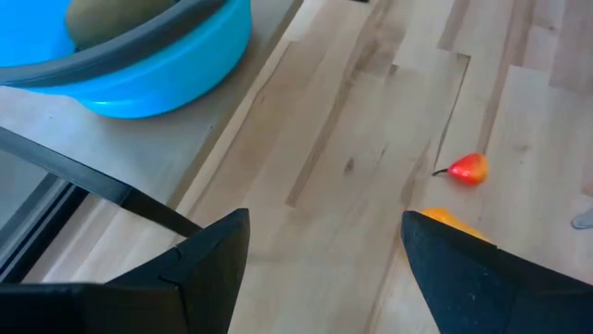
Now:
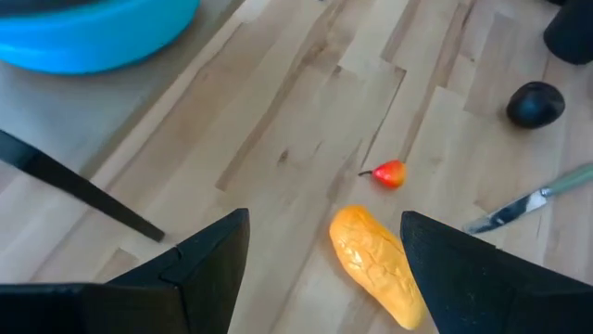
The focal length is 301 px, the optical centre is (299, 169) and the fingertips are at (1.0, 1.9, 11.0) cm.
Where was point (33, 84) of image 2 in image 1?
[122, 129]
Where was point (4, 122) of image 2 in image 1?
[104, 166]
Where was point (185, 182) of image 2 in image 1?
[257, 202]
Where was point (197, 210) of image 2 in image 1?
[271, 230]
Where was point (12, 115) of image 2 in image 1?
[110, 159]
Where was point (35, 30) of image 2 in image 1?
[122, 82]
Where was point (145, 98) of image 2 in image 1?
[214, 127]
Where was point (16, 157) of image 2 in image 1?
[116, 195]
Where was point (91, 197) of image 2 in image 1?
[177, 225]
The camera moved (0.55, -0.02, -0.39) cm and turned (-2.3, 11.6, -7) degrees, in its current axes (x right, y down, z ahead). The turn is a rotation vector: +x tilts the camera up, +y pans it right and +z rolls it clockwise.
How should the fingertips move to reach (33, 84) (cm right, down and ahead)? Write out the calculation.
In image 1: (122, 129)
Lens distortion: small
Without the rotation = (122, 129) rotated by (2.3, -11.6, 7) degrees = (34, 80)
Shift in y = 80 − 84 = -4 px, too small to triangulate
Depth ≈ 17.6 cm
Right of the camera = (x − centre x) × depth ÷ focal length = (33 − 299) × 17.6 ÷ 301 = -15.6 cm
Down from the camera = (y − centre y) × depth ÷ focal length = (84 − 169) × 17.6 ÷ 301 = -5.0 cm
From the fingertips = (right, down, depth) − fingertips = (-15.6, -5.0, 17.6) − (1.0, 1.9, 11.0) = (-16.6, -6.9, 6.6) cm
Would the fingertips close on that exact spot? no
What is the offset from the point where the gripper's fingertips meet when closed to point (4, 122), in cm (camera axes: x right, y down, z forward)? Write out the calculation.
In image 1: (104, 166)
Lens distortion: small
Without the rotation = (104, 166) rotated by (2.3, -11.6, 7) degrees = (5, 120)
Shift in y = 120 − 122 = -2 px, too small to triangulate
Depth ≈ 16.5 cm
Right of the camera ≈ -16.4 cm
Down from the camera ≈ -2.6 cm
From the fingertips = (right, down, depth) − fingertips = (-16.4, -2.6, 16.5) − (1.0, 1.9, 11.0) = (-17.4, -4.5, 5.5) cm
Would the fingertips close on that exact spot? no
